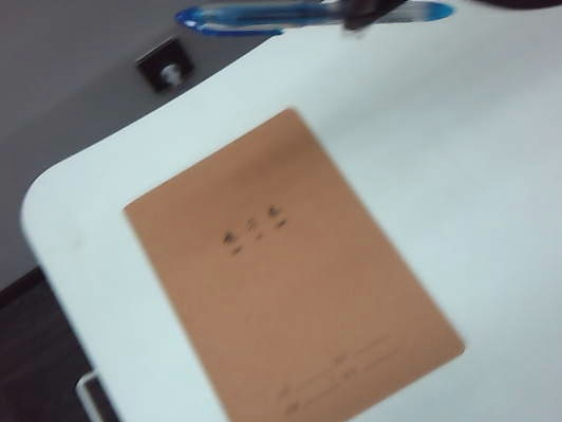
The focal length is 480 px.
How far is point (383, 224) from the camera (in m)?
0.385
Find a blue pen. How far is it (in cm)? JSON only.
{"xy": [255, 18], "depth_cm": 21.8}
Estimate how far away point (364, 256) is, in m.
0.378
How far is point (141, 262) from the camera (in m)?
0.418
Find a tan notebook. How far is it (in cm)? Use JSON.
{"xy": [308, 322], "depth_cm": 37.1}
